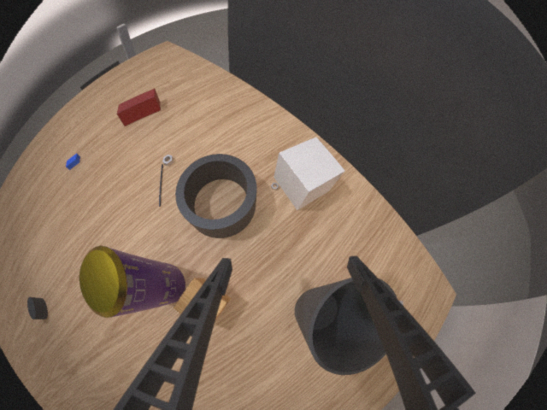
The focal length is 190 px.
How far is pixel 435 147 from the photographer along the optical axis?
376mm

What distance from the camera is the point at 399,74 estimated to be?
1.090 ft

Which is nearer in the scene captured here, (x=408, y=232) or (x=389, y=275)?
(x=389, y=275)

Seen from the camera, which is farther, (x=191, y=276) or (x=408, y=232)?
(x=408, y=232)

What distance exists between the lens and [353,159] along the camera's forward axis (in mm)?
669

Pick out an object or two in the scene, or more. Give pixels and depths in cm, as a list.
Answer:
- can (127, 282): 9.5 cm
- cube (307, 172): 21.9 cm
- block (138, 107): 27.8 cm
- nut (169, 161): 26.4 cm
- cup (339, 328): 18.6 cm

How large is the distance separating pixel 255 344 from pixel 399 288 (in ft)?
0.747

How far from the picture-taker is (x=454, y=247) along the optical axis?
1.011 m

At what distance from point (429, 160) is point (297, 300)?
1.730 ft

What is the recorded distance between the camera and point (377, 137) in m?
0.523

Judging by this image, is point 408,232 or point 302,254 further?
point 408,232

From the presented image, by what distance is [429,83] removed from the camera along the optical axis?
0.930 feet

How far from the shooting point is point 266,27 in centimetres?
49.9

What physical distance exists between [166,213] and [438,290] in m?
0.480

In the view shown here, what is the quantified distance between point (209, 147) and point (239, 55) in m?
0.748

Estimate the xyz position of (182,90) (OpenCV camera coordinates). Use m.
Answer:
(-0.205, -0.257, 0.344)

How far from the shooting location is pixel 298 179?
217 millimetres

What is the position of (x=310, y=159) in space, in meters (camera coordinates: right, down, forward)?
(0.045, -0.056, 0.227)
